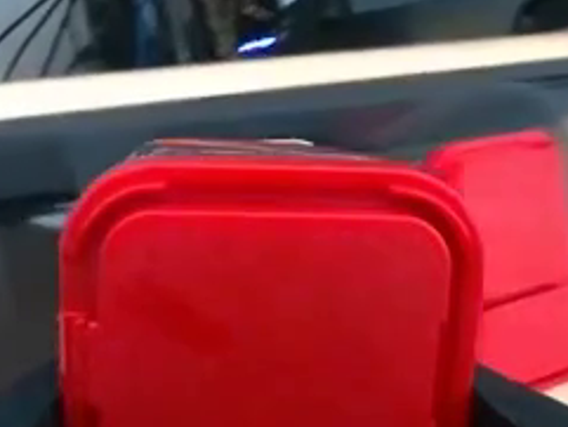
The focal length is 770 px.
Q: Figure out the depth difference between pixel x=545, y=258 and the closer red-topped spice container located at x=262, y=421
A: 0.119 m
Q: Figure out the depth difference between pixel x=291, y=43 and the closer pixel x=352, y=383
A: 0.715 m
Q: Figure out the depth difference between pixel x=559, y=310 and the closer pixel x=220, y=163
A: 0.123 m
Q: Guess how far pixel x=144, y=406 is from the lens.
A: 0.081 m
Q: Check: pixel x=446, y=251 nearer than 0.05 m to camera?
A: No
